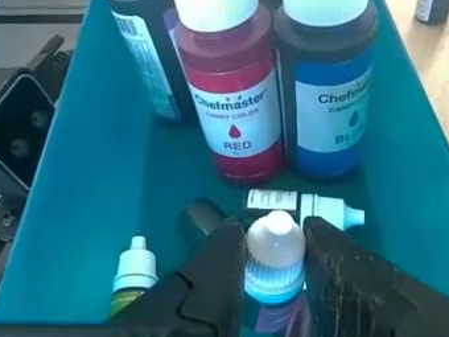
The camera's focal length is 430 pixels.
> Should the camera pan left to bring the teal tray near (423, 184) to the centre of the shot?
no
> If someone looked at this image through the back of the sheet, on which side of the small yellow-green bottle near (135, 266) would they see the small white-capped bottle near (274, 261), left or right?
left
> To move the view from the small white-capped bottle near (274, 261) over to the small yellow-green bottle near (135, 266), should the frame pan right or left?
left
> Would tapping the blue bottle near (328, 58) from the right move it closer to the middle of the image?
yes
